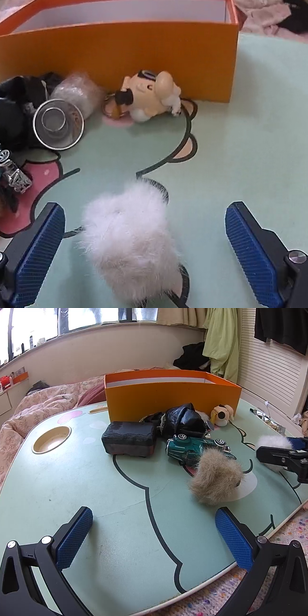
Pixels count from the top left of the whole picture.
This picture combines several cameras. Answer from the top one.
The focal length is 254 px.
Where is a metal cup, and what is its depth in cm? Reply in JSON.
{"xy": [59, 122], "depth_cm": 17.1}
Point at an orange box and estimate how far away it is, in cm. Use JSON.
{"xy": [112, 45], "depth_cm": 17.6}
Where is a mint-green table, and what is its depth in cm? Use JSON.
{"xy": [268, 147], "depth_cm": 15.9}
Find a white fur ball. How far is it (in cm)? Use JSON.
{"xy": [133, 245], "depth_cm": 9.2}
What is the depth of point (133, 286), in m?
0.089
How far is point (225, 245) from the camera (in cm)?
11.8
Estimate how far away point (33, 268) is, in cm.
7.5
